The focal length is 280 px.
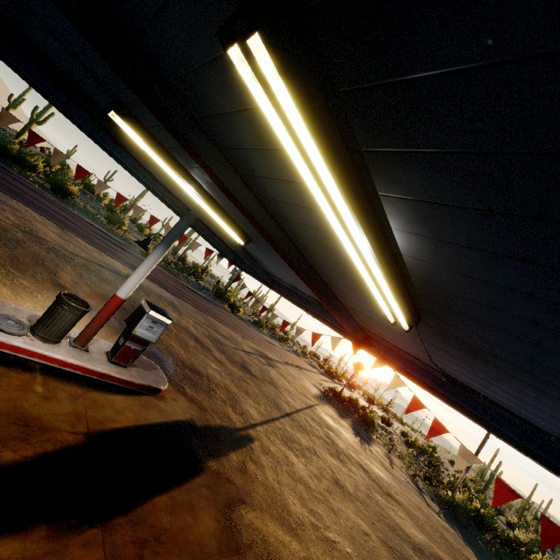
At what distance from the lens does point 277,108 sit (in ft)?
4.96

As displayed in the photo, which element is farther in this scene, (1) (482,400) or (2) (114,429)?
(2) (114,429)

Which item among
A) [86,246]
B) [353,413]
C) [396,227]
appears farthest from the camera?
[353,413]

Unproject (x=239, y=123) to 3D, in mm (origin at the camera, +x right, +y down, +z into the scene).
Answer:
(-316, -1211, 2172)

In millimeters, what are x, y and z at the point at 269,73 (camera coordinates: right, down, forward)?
(-44, -892, 1212)

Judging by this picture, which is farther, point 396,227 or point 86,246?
point 86,246

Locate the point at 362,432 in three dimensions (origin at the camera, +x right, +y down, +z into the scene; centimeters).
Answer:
(700, 1292, 2369)

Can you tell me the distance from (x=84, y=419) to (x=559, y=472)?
7.12m

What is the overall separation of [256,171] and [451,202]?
1821mm

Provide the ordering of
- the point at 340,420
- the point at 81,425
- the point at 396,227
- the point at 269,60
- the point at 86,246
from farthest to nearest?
the point at 340,420
the point at 86,246
the point at 81,425
the point at 396,227
the point at 269,60

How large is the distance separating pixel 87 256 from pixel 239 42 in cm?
1415

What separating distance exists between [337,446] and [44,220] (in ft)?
58.1

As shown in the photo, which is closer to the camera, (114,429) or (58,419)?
(58,419)

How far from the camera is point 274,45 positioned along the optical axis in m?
1.18

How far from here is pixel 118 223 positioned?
2634 centimetres

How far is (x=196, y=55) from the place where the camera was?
1807 millimetres

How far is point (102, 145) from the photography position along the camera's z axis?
23.0 ft

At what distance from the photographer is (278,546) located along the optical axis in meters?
5.38

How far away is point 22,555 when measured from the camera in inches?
107

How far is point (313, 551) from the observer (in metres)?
5.94

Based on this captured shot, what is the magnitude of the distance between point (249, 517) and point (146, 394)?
3.51m

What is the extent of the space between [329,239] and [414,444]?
158 ft

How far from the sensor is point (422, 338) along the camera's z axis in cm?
370
